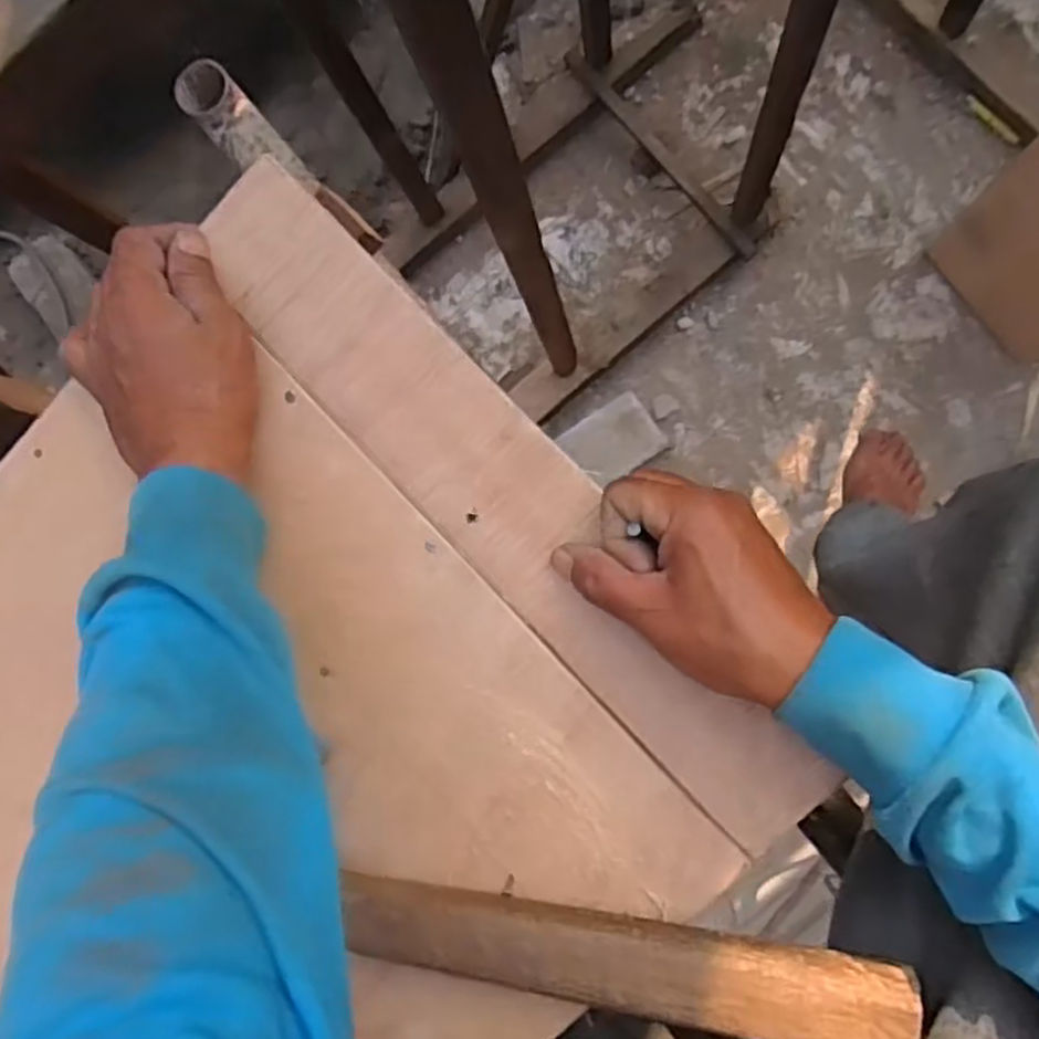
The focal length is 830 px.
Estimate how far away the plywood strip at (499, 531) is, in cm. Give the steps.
Opposite edges: (222, 201), (807, 812)
Actual size ≈ 40.2 cm
Apparent size = sqrt((807 - 222)^2 + (812 - 201)^2) = 846 px
Depth = focal length * actual size / apparent size = 830 * 40.2 / 846 = 39.4 cm
